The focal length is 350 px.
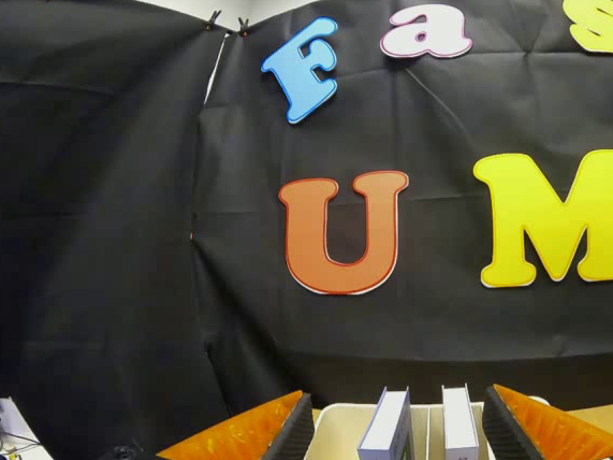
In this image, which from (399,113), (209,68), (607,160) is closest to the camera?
(607,160)

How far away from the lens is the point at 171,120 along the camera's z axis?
0.804 metres

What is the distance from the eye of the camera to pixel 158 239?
77.6 cm

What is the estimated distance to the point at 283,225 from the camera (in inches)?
29.57

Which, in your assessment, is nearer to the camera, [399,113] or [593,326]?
[593,326]

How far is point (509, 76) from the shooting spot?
0.522 m

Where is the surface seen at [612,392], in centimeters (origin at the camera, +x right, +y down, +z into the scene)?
(58.8, 37.7, 39.7)

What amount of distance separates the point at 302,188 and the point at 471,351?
0.512 metres

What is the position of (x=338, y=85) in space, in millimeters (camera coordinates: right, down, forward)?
(55, -375, 718)

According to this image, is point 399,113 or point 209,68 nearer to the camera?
point 399,113

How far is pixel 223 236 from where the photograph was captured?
81.1cm

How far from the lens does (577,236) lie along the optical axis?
1.499 ft

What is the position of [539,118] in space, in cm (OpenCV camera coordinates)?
(41.3, -24.9, 49.3)

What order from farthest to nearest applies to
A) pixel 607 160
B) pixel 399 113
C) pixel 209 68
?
pixel 209 68 → pixel 399 113 → pixel 607 160

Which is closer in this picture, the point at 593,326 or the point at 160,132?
the point at 593,326

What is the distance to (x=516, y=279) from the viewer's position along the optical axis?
50.8 centimetres

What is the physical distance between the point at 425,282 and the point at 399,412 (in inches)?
13.31

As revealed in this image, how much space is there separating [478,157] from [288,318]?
54.6 centimetres

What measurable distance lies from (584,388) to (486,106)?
0.673m

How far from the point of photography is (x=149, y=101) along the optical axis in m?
0.755

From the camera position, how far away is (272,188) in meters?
0.772

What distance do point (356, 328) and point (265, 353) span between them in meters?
0.257

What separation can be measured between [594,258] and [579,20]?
1.984 ft
